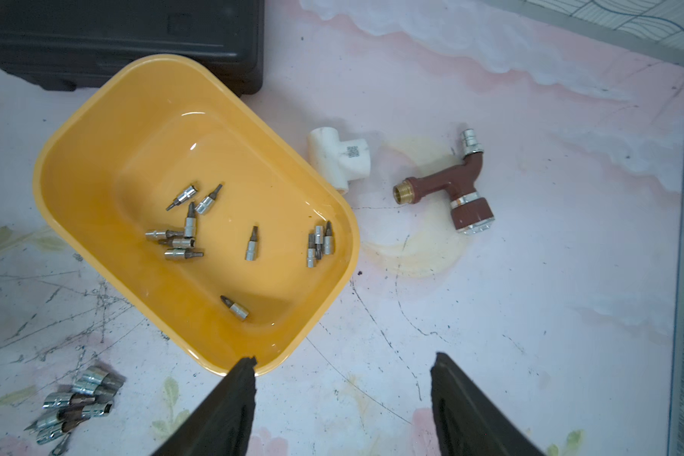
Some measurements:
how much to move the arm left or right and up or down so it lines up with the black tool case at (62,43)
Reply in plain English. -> 229 millimetres left and 117 millimetres up in the gripper's own frame.
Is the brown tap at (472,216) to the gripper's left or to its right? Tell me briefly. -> Right for the brown tap at (472,216).
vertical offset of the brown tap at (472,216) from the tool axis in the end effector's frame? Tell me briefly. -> The gripper should go 21 millimetres down.
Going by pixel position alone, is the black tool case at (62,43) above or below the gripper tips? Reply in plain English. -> The black tool case at (62,43) appears above the gripper tips in the image.
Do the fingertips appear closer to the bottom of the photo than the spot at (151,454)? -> No.
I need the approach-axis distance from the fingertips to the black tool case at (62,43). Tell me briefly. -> That'd be 181 millimetres.
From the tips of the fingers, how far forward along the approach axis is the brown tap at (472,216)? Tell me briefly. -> About 172 millimetres along the axis.
